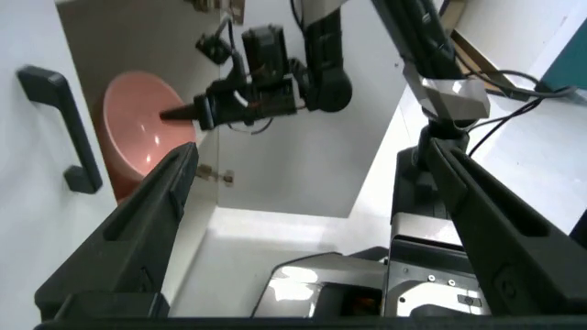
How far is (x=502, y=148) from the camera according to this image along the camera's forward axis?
68.40 inches

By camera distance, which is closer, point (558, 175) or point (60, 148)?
point (60, 148)

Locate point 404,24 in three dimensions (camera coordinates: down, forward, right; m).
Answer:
(-0.191, 0.390, 0.145)

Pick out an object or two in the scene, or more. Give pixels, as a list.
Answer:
- pink bowl (138, 124)

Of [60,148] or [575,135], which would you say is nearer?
[60,148]

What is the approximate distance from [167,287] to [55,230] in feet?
1.70

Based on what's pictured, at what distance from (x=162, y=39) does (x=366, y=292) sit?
2.088 ft

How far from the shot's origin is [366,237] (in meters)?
0.99

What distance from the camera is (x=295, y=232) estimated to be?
953 mm

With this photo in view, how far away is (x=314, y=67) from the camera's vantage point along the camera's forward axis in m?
0.41

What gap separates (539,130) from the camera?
201.1 centimetres

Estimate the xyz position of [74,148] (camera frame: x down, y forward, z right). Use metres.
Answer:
(-0.015, 0.197, -0.146)

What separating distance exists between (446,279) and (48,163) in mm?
444

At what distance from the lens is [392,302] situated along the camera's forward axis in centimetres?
38.1

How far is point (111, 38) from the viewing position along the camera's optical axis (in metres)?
0.57

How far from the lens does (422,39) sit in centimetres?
39.6

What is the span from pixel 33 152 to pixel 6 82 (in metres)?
0.04

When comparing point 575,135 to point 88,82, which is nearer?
point 88,82
